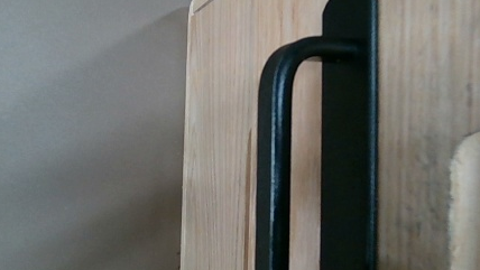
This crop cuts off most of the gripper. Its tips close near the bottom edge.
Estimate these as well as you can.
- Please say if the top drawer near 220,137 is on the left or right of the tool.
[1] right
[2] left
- 1
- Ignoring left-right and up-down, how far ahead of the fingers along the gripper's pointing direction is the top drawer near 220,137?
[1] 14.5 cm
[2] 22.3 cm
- 1
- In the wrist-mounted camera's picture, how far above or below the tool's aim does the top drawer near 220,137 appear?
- Up 1.7 cm.
